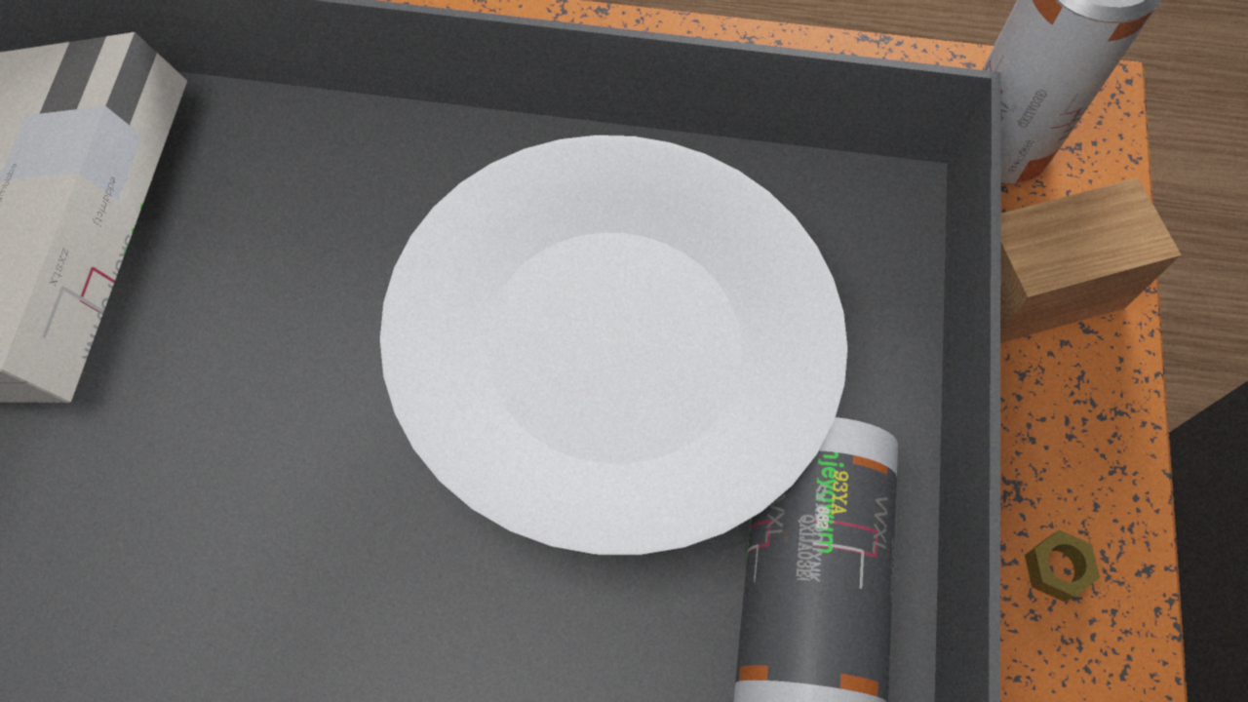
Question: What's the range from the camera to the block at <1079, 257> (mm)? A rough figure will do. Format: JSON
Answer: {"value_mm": 476}

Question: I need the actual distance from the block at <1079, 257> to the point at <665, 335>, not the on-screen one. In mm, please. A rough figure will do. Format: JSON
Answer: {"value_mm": 190}

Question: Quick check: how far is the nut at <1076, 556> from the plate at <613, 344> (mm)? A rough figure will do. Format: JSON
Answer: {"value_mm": 228}

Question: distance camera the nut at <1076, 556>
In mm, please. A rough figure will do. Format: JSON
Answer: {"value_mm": 473}

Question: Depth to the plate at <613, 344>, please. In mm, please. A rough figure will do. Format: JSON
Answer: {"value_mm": 465}

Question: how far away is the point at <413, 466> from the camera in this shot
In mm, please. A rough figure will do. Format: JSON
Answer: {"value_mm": 492}

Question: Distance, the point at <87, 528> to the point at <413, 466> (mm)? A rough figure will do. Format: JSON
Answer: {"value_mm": 149}

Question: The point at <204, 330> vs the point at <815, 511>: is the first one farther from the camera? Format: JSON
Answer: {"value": true}

